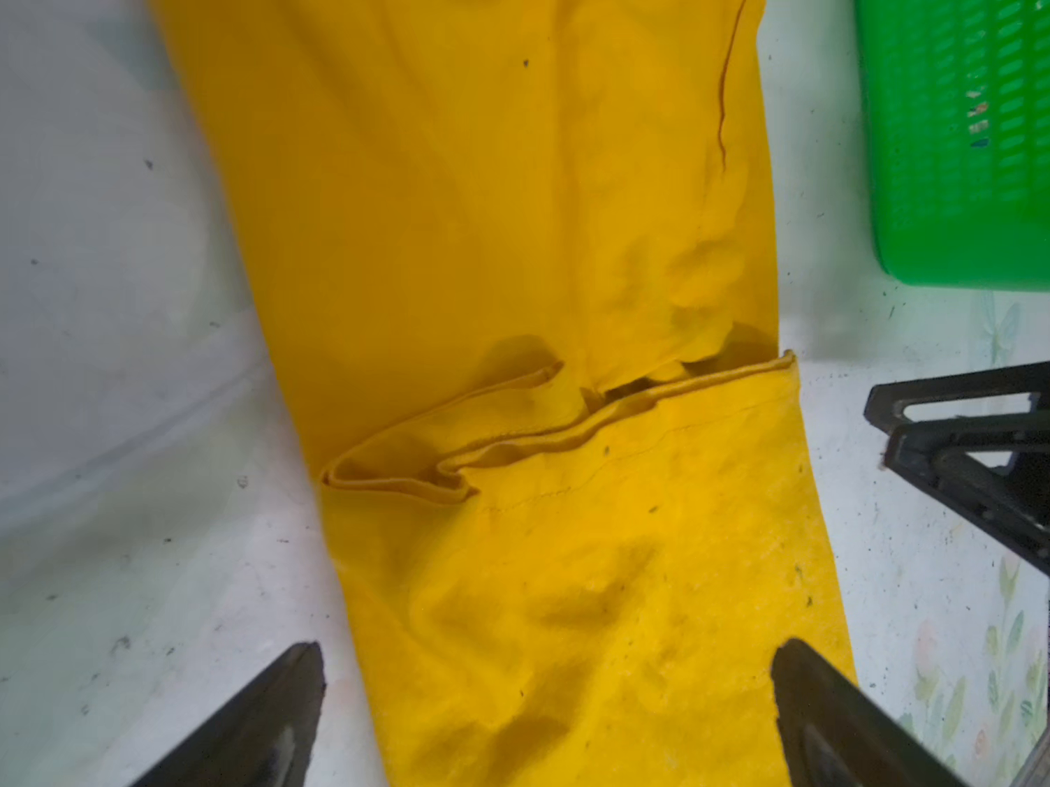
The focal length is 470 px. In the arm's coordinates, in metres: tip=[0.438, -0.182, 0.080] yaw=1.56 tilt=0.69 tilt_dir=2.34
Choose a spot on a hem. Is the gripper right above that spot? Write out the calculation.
Hem: pixel (550, 435)
Going straight down, the gripper lands at: (461, 593)
Gap right in the image ≈ 0.029 m
Gap up in the image ≈ 0.041 m
Image right, in the arm's axes = (cos(yaw), sin(yaw)) = (cos(1.56), sin(1.56)) = (0.011, 1.000)
Image up, in the arm's axes = (-sin(yaw), cos(yaw)) = (-1.000, 0.011)
Move = gap right * image right + gap up * image up = 0.029 * (0.011, 1.000) + 0.041 * (-1.000, 0.011) = (-0.041, 0.029) m
New position = tip + move = (0.438, -0.182) + (-0.041, 0.029) = (0.397, -0.153) m
Length of the move = sqrt((-0.041)^2 + 0.029^2) = 0.050 m
Lined up (within 0.02 m)? 0.050 >= 0.02, so no
